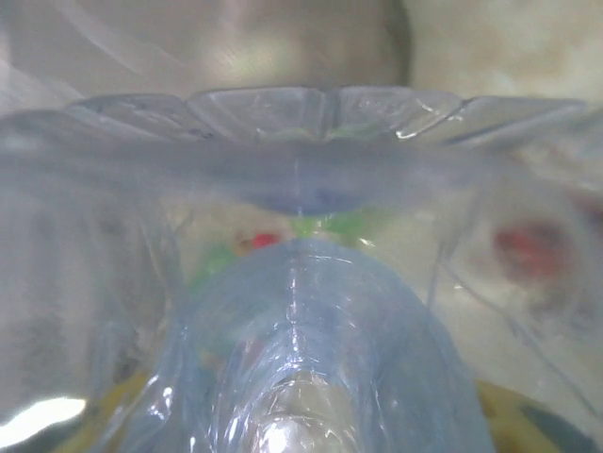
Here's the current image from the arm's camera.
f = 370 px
| nearer of the surface at 521,35 and the surface at 434,67 | surface at 521,35 |
| the surface at 451,64 observed depth (centimeters) | 29.0 |
| camera depth of the surface at 497,50 (centimeters) | 26.4 |
| further back: the surface at 444,31 or the surface at 136,392 | surface at 444,31 |
| point-to-point distance the surface at 131,413–the surface at 497,50 (centimeters) | 30.9 |
| the surface at 131,413 distance from lens (centimeters) | 6.6 |
| 3D dist the surface at 521,35 to the surface at 444,31 (centimeters) | 6.1 |
